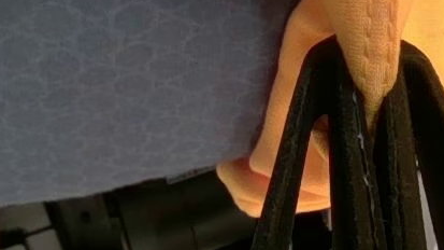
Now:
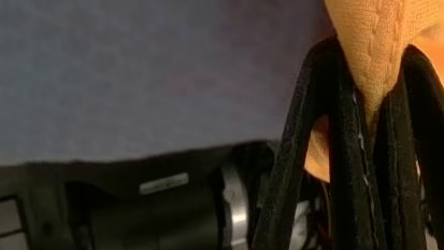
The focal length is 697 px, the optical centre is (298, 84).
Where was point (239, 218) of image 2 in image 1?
hidden
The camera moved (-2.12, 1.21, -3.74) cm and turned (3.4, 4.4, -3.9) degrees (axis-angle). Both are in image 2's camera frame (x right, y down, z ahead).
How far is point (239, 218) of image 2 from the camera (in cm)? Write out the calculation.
Match in image 1: hidden, so can't triangulate
Depth by eye ≈ 67.2 cm
